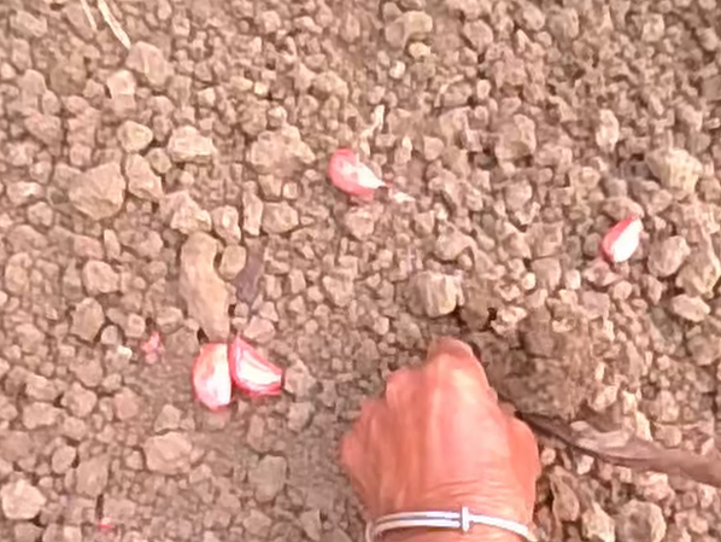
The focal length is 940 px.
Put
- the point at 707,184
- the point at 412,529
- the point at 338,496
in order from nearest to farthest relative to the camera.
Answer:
1. the point at 412,529
2. the point at 338,496
3. the point at 707,184

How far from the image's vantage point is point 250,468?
0.466 meters

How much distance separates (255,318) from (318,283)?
37 mm

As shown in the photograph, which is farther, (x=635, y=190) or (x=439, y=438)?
(x=635, y=190)

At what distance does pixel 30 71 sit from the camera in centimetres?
52.7

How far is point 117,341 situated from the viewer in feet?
1.594

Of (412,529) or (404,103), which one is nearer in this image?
(412,529)

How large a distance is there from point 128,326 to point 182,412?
53 millimetres

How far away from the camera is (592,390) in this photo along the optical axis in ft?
1.499

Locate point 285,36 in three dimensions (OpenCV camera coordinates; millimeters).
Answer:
(-42, -131, 528)

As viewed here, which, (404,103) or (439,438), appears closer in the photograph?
(439,438)

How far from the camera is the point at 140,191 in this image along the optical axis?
49.9 centimetres

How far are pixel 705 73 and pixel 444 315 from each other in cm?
20.3

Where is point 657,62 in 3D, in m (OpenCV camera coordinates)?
(0.165, -0.116, 0.525)

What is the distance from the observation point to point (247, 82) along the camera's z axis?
52.2 cm

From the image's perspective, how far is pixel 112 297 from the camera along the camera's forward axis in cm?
49.2

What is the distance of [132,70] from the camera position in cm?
52.5

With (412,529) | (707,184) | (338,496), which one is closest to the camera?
(412,529)

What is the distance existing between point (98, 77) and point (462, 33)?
20.4cm

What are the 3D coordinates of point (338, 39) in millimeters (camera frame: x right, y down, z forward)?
(-13, -131, 534)

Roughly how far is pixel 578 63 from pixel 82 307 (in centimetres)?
29.9

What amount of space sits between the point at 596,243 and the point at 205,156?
21.2cm

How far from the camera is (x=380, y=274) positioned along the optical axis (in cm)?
48.6
